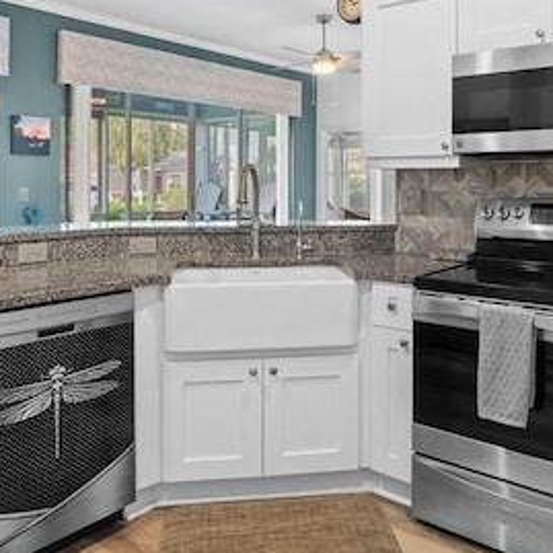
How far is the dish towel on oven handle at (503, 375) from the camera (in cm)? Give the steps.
Edges: (508, 307), (505, 425)
Actual size: about 38.0 cm
Apparent size = sqrt((508 - 505)^2 + (425 - 307)^2) = 118 px
Focal length: about 640 px
Distance from the camera = focal length * actual size / apparent size = 640 * 38.0 / 118 = 206.1 cm
